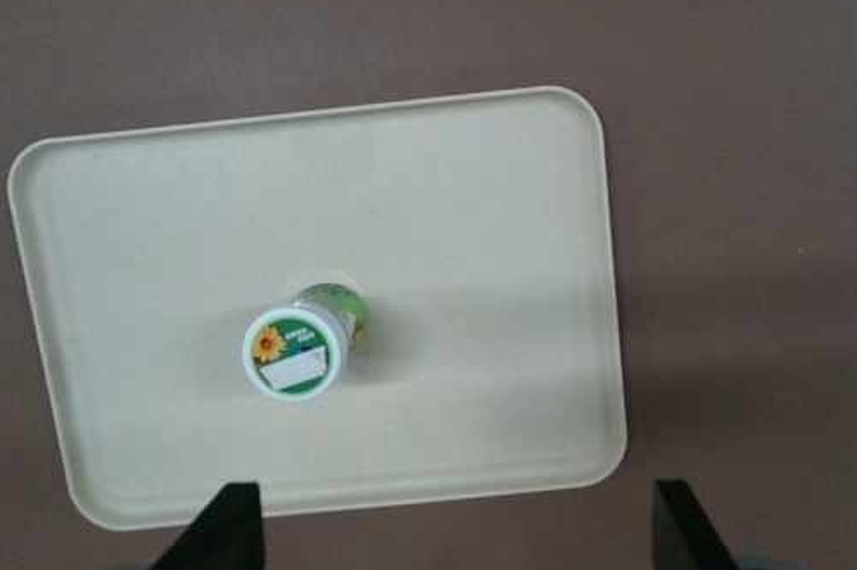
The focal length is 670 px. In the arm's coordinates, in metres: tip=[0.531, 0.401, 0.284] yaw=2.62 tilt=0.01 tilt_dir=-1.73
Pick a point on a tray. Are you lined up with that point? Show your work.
Tray: pixel (479, 204)
Where the gripper would land: (490, 283)
Offset right in the picture ≈ -0.007 m
Offset up in the picture ≈ 0.052 m
Picture right, in the arm's axes = (cos(yaw), sin(yaw)) = (cos(2.62), sin(2.62)) = (-0.867, 0.498)
Picture up, in the arm's axes = (-sin(yaw), cos(yaw)) = (-0.498, -0.867)
Move = offset right × picture right + offset up × picture up = -0.007 × (-0.867, 0.498) + 0.052 × (-0.498, -0.867) = (-0.020, -0.049) m
New position = tip + move = (0.531, 0.401) + (-0.020, -0.049) = (0.511, 0.352) m
Length of the move = √((-0.020)² + (-0.049)²) = 0.053 m
Lined up (within 0.02 m)? 0.053 ≥ 0.02, so no
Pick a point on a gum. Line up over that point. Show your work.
Gum: pixel (303, 348)
Where the gripper would land: (490, 283)
Offset right in the picture ≈ -0.094 m
Offset up in the picture ≈ -0.016 m
Picture right, in the arm's axes = (cos(yaw), sin(yaw)) = (cos(2.62), sin(2.62)) = (-0.867, 0.498)
Picture up, in the arm's axes = (-sin(yaw), cos(yaw)) = (-0.498, -0.867)
Move = offset right × picture right + offset up × picture up = -0.094 × (-0.867, 0.498) + (-0.016) × (-0.498, -0.867) = (0.089, -0.033) m
New position = tip + move = (0.531, 0.401) + (0.089, -0.033) = (0.620, 0.368) m
Length of the move = √(0.089² + (-0.033)²) = 0.095 m
Already lined up (within 0.02 m)? 0.095 ≥ 0.02, so no
